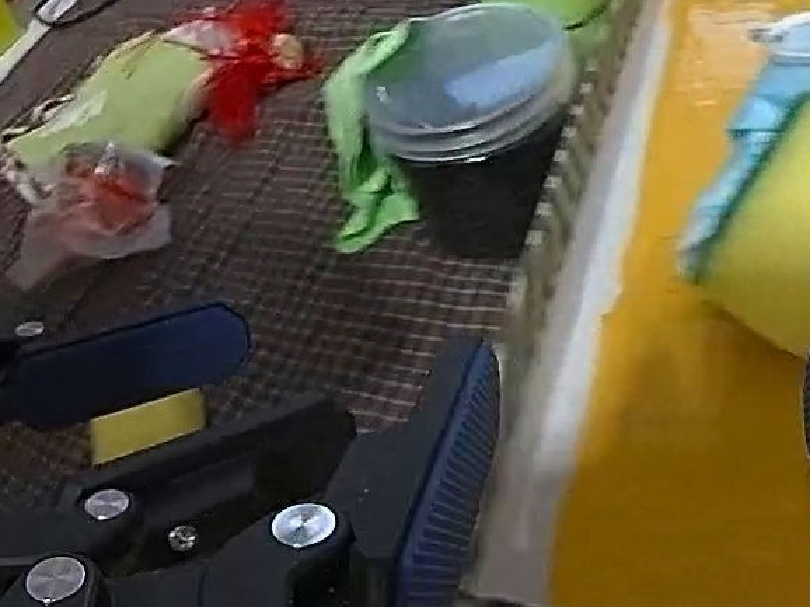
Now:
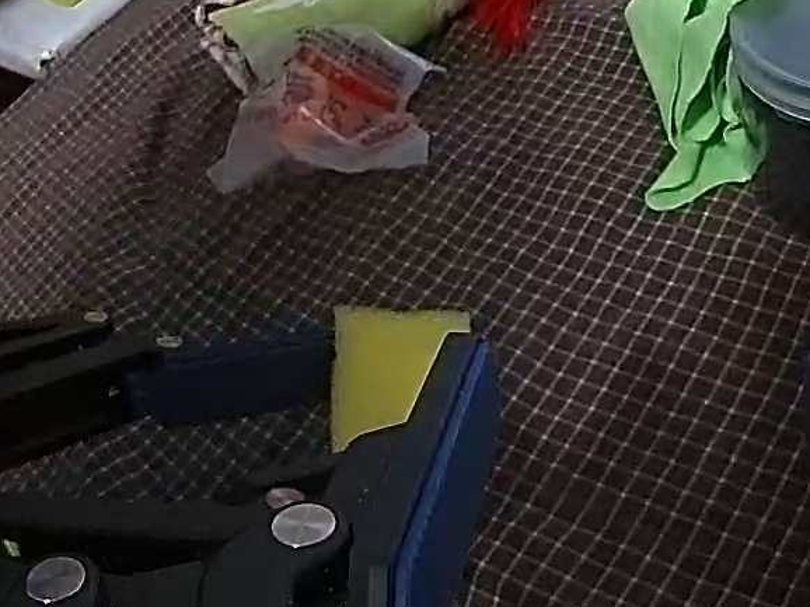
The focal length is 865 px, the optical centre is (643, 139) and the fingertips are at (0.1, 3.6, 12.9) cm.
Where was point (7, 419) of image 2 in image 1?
out of view
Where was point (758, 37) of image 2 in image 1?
[380, 101]
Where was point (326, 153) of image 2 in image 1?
[98, 245]
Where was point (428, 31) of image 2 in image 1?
[174, 134]
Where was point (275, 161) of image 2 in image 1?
[61, 258]
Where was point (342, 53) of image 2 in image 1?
[101, 162]
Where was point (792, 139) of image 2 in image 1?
[432, 178]
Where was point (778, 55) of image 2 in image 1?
[402, 112]
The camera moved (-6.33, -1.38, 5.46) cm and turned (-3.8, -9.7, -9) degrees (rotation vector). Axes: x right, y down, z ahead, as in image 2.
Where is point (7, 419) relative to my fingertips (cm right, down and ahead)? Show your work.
Same point in image 1: out of view, so can't triangulate
Estimated depth ≈ 14.0 cm
Right of the camera ≈ -13.6 cm
Down from the camera ≈ 6.0 cm
From the fingertips = (right, down, depth) - fingertips = (-13.6, 6.0, 14.0) - (0.1, 3.6, 12.9) = (-13.7, 2.4, 1.1) cm
Between the fingers? no
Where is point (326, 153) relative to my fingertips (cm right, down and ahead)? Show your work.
Same point in image 1: (98, 245)
Lens distortion: too large to triangulate
Estimated depth ≈ 27.0 cm
Right of the camera ≈ -10.4 cm
Down from the camera ≈ 0.5 cm
From the fingertips = (right, down, depth) - fingertips = (-10.4, 0.5, 27.0) - (0.1, 3.6, 12.9) = (-10.5, -3.1, 14.1) cm
Between the fingers? no
